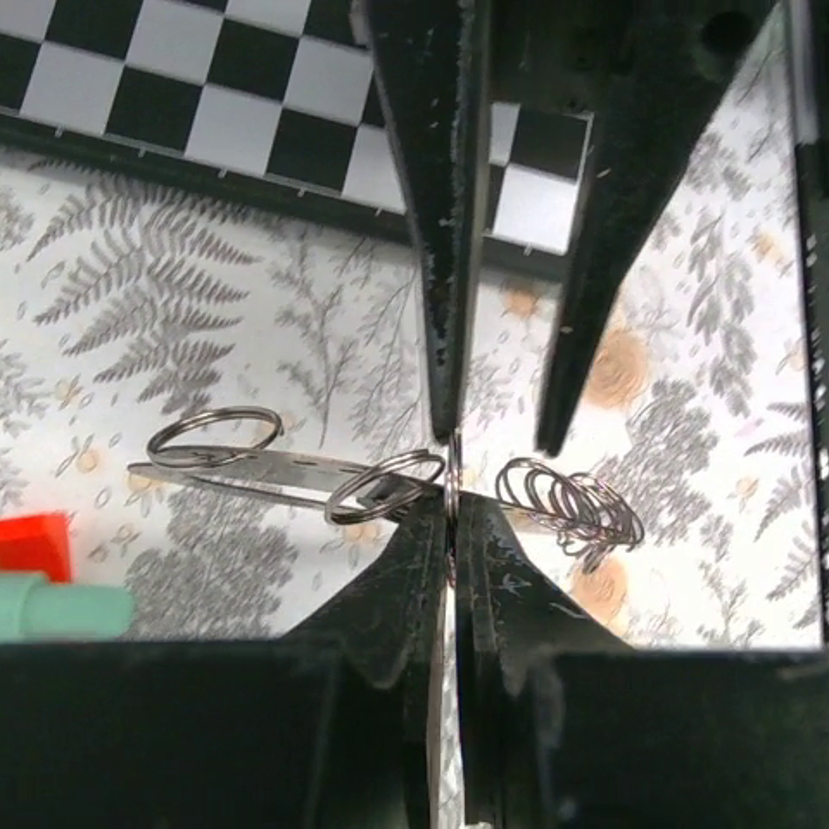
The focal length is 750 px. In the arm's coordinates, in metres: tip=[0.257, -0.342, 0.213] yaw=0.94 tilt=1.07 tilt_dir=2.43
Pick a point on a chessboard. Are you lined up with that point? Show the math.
Chessboard: at (208, 95)
Where the gripper would land, going straight down: (403, 546)
Error right in the image ≈ -0.096 m
Error up in the image ≈ 0.199 m
Image right, in the arm's axes = (cos(yaw), sin(yaw)) = (cos(0.94), sin(0.94)) = (0.590, 0.808)
Image up, in the arm's axes = (-sin(yaw), cos(yaw)) = (-0.808, 0.590)
Move = error right × image right + error up × image up = -0.096 × (0.590, 0.808) + 0.199 × (-0.808, 0.590) = (-0.217, 0.040) m
Target = tip + move = (0.257, -0.342) + (-0.217, 0.040) = (0.040, -0.302) m
Length of the move = √((-0.217)² + 0.040²) = 0.221 m
Lined up (within 0.02 m)? 0.221 ≥ 0.02, so no
